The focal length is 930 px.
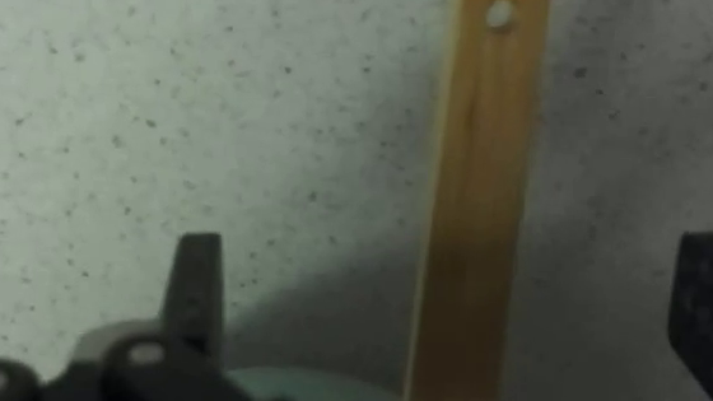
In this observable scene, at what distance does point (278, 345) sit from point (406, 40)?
0.299 feet

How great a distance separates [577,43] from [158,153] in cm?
10.4

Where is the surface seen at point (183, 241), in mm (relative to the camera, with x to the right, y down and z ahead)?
(-28, 7, 150)

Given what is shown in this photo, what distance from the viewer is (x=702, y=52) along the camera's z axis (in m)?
0.231

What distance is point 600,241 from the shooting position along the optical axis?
0.825 ft

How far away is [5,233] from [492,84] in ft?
0.503

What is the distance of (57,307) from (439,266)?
0.466ft

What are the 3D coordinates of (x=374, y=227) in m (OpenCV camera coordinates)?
(0.004, 0.007, 0.242)

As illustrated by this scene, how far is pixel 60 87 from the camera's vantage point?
8.51 inches

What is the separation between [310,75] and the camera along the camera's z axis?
0.729ft

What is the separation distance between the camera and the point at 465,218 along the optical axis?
0.133 m

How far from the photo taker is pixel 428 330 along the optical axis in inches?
5.52

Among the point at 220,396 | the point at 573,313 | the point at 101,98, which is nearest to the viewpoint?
the point at 220,396

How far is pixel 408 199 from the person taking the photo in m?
0.240

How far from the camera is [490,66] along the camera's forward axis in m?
0.124

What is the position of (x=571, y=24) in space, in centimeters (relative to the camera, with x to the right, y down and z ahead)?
(5.0, -4.2, 22.4)

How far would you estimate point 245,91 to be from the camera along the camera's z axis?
0.728 feet

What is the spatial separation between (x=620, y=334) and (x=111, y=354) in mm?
181

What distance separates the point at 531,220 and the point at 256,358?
82mm

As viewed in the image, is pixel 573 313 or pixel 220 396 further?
pixel 573 313

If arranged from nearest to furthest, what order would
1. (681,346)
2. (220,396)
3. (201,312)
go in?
(220,396) < (201,312) < (681,346)

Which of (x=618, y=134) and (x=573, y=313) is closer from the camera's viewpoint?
(x=618, y=134)

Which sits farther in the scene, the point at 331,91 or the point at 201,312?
the point at 331,91
